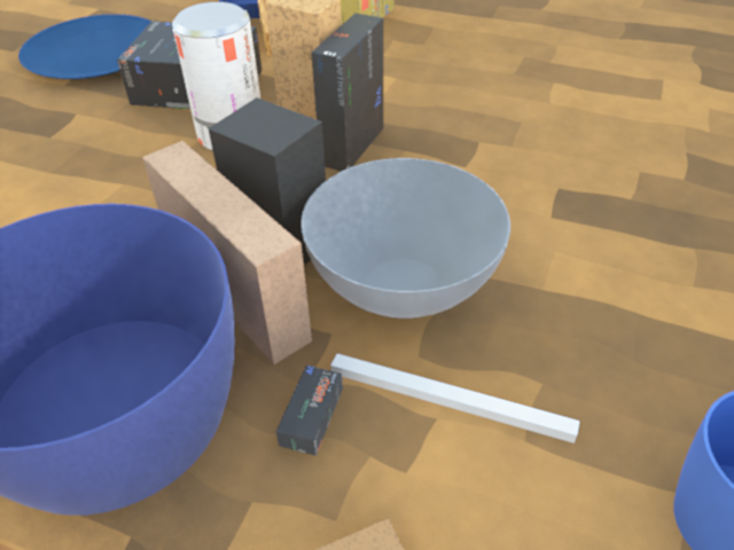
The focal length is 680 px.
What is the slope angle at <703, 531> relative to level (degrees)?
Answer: 83°
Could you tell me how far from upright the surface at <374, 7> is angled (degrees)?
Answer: 0°
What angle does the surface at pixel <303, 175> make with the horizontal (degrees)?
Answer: 90°
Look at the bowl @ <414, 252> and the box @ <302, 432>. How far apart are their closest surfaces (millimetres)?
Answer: 46mm
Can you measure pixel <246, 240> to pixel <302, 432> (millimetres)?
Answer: 122mm
